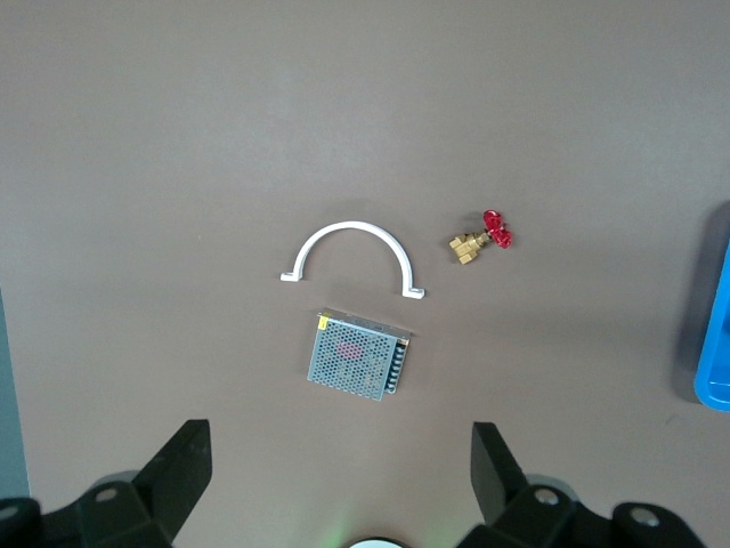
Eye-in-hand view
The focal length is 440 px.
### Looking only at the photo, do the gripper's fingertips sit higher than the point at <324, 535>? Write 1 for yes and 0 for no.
1.

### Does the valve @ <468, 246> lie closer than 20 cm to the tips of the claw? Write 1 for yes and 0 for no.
0

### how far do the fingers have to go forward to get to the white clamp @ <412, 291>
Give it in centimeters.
About 43 cm along the axis.

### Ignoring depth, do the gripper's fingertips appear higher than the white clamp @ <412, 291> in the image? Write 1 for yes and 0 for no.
0.

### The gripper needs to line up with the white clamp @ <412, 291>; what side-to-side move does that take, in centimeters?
It comes to 7 cm right.

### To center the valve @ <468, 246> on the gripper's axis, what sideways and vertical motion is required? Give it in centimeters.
The gripper should go 14 cm right and 7 cm up.

